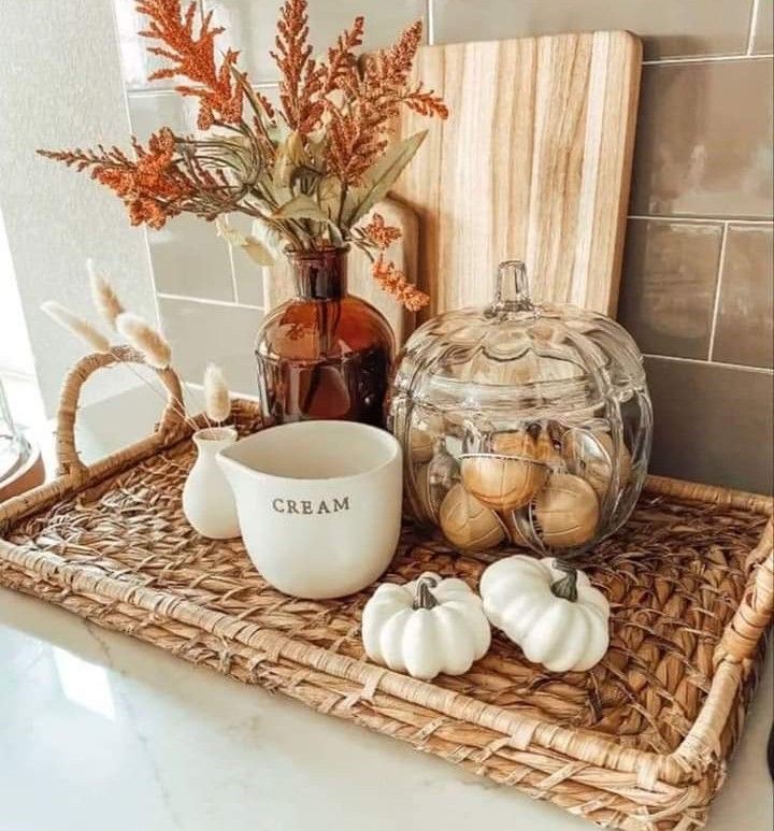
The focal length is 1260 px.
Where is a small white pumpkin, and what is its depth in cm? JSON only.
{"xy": [426, 627], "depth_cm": 71.8}
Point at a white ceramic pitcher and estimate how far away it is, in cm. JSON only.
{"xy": [318, 503], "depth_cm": 76.0}
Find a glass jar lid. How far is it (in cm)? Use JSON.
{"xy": [520, 355], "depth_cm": 81.8}
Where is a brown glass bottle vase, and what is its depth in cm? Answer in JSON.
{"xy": [324, 347], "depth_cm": 88.0}
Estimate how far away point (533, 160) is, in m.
0.897
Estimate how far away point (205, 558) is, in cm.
84.9
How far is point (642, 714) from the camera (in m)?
0.699
